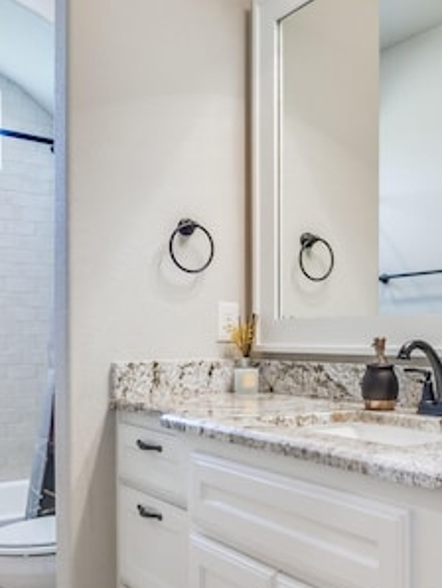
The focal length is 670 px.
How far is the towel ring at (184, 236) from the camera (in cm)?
206.6
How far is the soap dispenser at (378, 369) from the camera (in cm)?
165.2
